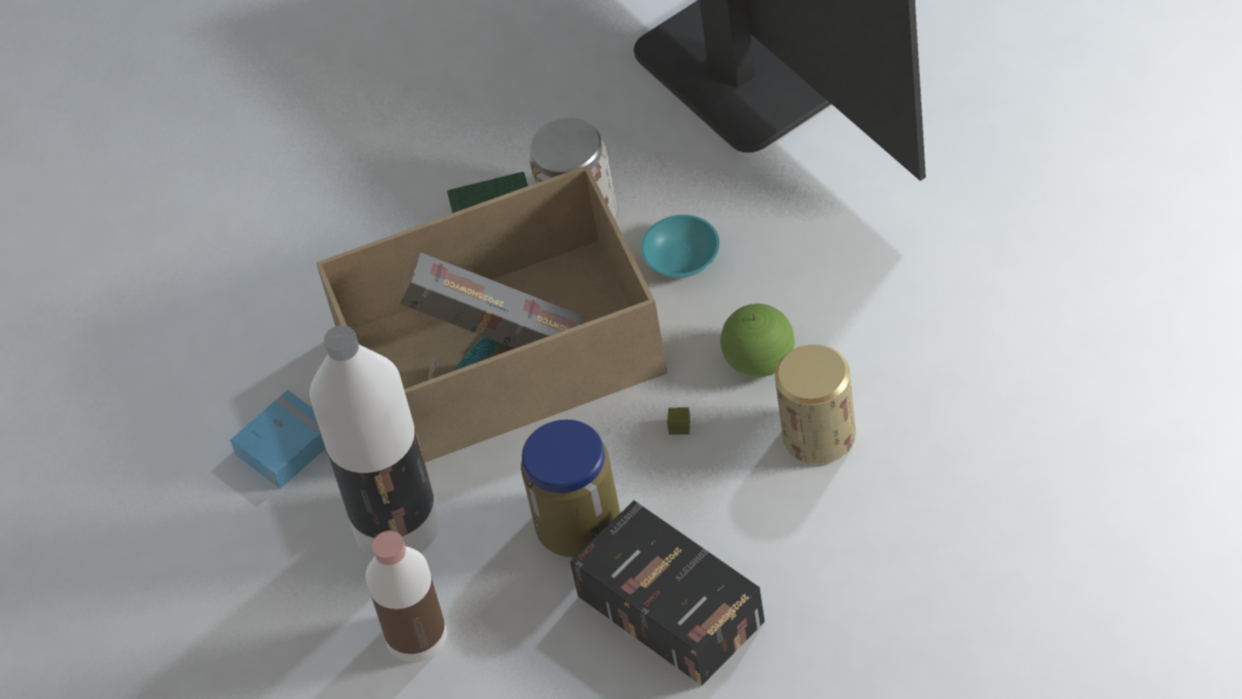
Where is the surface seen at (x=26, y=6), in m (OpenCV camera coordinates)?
(-0.695, -0.401, 3.704)

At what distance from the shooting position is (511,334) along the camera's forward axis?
10.635 ft

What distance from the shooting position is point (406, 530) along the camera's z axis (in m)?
3.13

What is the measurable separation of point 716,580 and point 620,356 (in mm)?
299

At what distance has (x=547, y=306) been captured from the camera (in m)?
3.26

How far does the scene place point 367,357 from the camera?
9.756 ft

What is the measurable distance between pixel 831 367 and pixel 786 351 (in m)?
0.11

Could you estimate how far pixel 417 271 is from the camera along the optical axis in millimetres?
3221

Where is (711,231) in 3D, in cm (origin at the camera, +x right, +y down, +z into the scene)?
(9.5, -12.4, 335.2)

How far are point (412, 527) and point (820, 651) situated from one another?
0.42 metres

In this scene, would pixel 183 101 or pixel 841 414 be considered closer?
pixel 841 414

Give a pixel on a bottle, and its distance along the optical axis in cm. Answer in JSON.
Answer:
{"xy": [404, 600], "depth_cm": 300.6}

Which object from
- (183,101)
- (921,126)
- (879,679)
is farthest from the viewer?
(183,101)

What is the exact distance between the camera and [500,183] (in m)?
3.41

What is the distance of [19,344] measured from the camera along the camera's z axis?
3.39 metres

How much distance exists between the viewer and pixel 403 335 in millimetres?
3336

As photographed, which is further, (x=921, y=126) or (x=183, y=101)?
(x=183, y=101)

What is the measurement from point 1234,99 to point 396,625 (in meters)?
1.09
